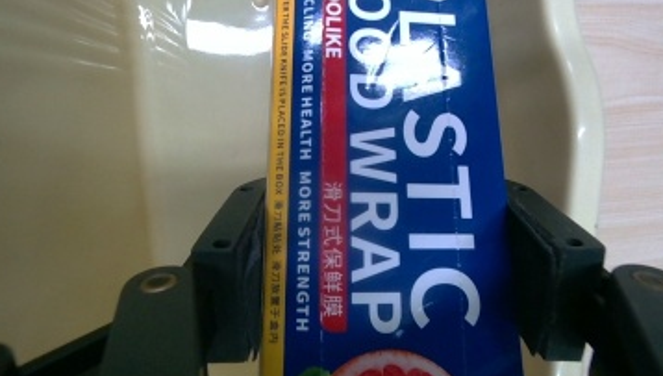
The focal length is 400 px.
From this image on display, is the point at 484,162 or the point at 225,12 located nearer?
the point at 484,162

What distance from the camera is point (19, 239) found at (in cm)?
12.1

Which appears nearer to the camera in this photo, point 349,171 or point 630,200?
point 349,171

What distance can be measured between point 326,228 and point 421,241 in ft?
0.065

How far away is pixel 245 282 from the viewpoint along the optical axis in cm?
7.5

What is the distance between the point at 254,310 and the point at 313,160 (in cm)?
3.2

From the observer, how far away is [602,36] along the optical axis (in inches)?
10.02

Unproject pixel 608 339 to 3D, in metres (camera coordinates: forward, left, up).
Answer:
(0.066, -0.046, -0.025)

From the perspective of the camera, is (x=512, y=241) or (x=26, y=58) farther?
(x=26, y=58)

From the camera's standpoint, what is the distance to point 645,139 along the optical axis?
276 millimetres

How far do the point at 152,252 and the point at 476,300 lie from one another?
0.198m

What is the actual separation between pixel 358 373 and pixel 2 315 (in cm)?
10.2

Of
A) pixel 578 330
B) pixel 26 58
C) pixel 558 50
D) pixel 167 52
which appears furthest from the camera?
pixel 167 52

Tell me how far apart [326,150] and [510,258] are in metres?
0.045

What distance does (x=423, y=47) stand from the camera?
0.092 meters

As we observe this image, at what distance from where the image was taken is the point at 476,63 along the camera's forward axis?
92 millimetres

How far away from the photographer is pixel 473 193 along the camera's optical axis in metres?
0.086

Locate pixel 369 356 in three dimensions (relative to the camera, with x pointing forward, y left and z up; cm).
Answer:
(7.9, -0.7, -3.3)

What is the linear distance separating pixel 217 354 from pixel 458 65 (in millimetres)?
80

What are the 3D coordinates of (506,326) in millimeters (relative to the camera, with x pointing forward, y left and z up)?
(82, -36, -29)

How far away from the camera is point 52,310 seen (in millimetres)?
137

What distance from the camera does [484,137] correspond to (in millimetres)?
89

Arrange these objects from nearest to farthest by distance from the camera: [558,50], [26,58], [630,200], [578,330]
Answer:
[578,330] → [558,50] → [26,58] → [630,200]
